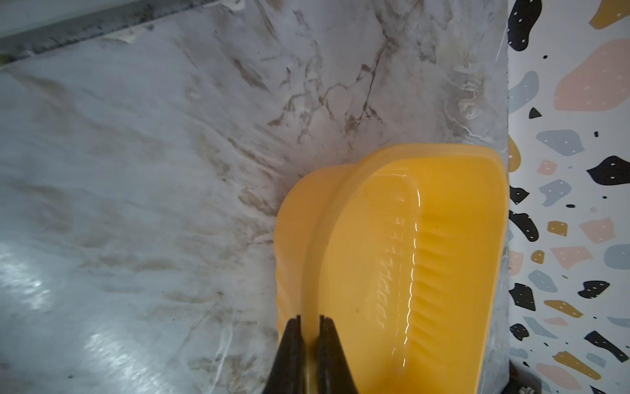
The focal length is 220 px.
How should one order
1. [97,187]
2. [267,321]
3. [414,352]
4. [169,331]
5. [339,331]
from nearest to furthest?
[97,187], [169,331], [267,321], [339,331], [414,352]

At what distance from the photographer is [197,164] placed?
12.0cm

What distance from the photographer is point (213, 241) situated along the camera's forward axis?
131 mm

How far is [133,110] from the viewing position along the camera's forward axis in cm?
10.4

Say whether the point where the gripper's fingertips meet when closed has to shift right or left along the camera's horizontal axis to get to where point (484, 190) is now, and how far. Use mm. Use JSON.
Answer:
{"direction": "right", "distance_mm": 120}

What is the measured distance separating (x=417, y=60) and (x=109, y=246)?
23.3 centimetres

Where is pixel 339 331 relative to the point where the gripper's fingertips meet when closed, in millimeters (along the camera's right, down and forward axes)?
(23, 48, 89)

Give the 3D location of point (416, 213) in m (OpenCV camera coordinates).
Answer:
(0.095, 0.007, 0.199)

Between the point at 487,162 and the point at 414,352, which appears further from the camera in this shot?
the point at 414,352

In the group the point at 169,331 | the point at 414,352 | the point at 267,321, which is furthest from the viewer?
the point at 414,352

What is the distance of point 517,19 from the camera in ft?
0.729

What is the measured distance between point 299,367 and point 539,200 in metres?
0.377

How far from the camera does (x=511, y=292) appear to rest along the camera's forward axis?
1.294ft

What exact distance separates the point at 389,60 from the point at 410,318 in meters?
0.216

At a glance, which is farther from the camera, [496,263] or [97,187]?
[496,263]

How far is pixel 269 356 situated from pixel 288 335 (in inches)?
4.27

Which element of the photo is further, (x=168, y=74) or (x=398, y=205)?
(x=398, y=205)

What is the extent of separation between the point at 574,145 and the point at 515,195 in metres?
0.085

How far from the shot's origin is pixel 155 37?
102 mm

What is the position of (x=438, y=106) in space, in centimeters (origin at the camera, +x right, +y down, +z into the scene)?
(11.3, -8.2, 19.6)

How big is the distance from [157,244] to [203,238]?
2.2 centimetres

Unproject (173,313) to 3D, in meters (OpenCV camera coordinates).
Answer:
(-0.081, 0.059, 0.129)

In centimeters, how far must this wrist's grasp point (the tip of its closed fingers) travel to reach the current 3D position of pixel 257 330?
7.9

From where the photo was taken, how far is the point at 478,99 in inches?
8.66

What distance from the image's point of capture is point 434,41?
0.179m

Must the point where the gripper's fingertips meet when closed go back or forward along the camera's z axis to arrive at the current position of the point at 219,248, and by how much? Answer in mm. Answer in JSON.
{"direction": "forward", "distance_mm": 39}

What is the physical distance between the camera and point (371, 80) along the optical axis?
0.521ft
